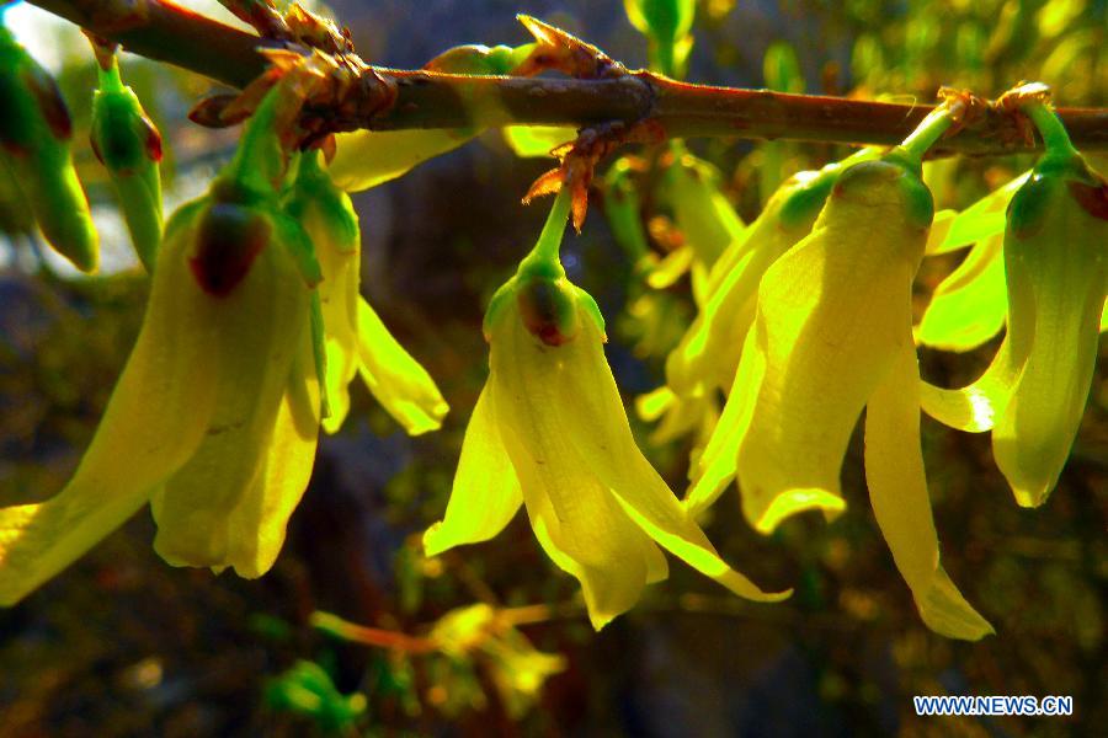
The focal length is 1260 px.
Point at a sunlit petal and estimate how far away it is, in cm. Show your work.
Location: (236, 411)
Edges: (185, 563), (286, 249)
Size in pixels = sqrt((286 - 185)^2 + (563 - 249)^2) = 330 px
Actual size: about 1.7 cm
Depth = focal length * actual size / size in pixels = 1260 * 1.7 / 330 = 6.5 cm
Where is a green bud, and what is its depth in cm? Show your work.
Location: (129, 159)
Edges: (112, 60), (152, 269)
Size in pixels = sqrt((152 - 112)^2 + (269 - 60)^2) = 213 px
Actual size: about 1.3 cm
Depth = focal length * actual size / size in pixels = 1260 * 1.3 / 213 = 7.7 cm
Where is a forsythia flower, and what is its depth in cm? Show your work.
Location: (841, 375)
Edges: (841, 176), (930, 626)
Size in pixels = sqrt((930 - 841)^2 + (626 - 176)^2) = 459 px
Actual size: about 2.5 cm
Depth = focal length * actual size / size in pixels = 1260 * 2.5 / 459 = 6.9 cm
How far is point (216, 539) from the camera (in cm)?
6.5
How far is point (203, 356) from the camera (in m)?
0.065
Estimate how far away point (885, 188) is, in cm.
7.0
